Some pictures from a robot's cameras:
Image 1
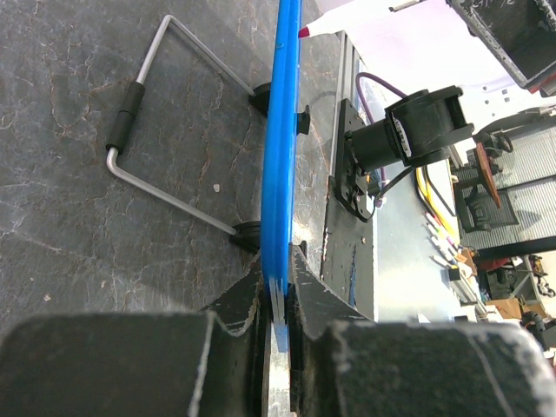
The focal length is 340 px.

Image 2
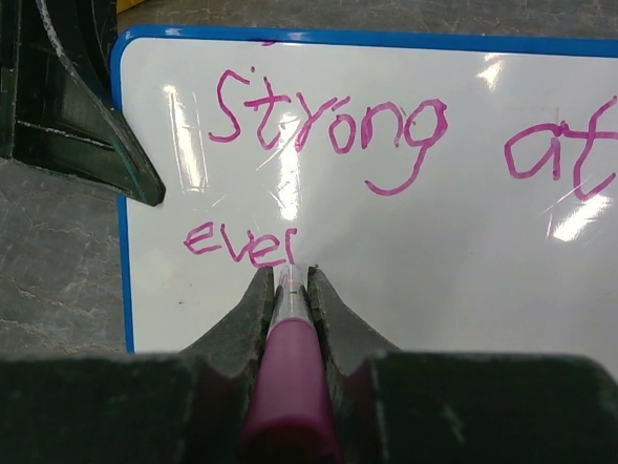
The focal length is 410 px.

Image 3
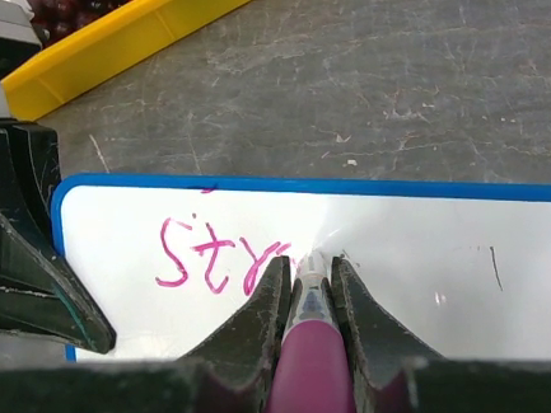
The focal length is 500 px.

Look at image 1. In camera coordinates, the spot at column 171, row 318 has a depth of 1.4 in.
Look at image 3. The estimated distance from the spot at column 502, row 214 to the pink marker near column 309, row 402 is 5.4 in.
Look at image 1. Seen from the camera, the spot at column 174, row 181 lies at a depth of 9.2 in.
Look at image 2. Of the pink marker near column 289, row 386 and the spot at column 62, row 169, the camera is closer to the pink marker near column 289, row 386.
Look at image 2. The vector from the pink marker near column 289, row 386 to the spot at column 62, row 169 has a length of 8.3 in.
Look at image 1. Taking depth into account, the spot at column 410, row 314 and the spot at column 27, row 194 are 20.2 in apart.
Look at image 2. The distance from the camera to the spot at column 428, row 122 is 6.8 in.
